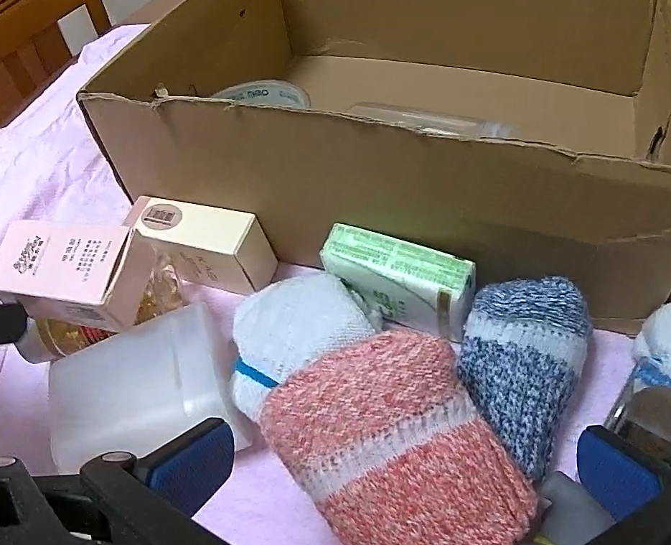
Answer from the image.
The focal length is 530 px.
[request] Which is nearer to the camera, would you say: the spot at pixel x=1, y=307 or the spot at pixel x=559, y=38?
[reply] I'd say the spot at pixel x=1, y=307.
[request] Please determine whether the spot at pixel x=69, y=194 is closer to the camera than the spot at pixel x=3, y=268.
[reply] No.
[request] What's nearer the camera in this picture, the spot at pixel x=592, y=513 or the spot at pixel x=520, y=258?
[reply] It's the spot at pixel x=592, y=513.
